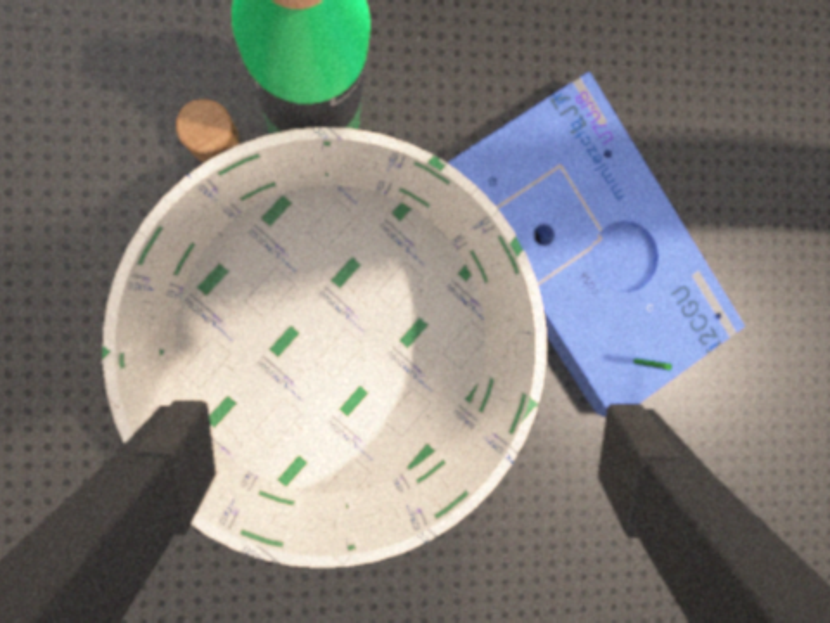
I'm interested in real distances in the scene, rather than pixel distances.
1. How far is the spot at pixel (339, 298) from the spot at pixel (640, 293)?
18.7 centimetres
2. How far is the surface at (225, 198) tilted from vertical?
3°
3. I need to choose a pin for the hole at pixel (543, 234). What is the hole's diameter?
1.4 centimetres
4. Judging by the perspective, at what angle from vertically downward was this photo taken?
8°
